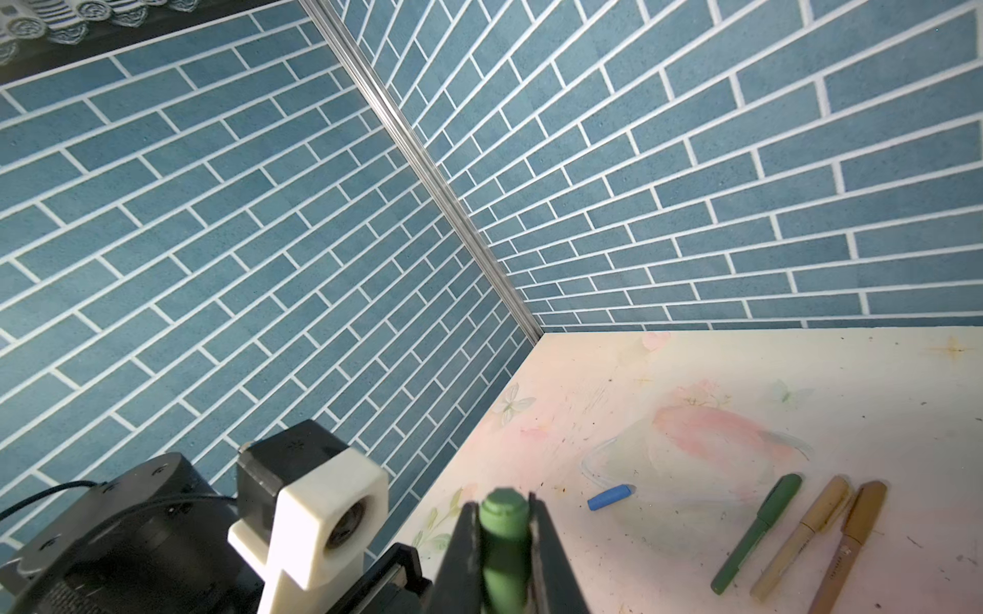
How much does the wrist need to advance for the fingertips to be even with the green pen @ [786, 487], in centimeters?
That'd be 17.9 cm.
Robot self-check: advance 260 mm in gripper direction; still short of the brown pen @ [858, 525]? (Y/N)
N
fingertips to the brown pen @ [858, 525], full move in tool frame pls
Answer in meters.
Move 0.318 m right, 0.198 m down and 0.130 m forward.
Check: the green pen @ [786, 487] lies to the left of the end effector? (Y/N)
N
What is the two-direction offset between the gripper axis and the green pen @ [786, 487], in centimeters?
Shift 29.5 cm right and 21.2 cm down.
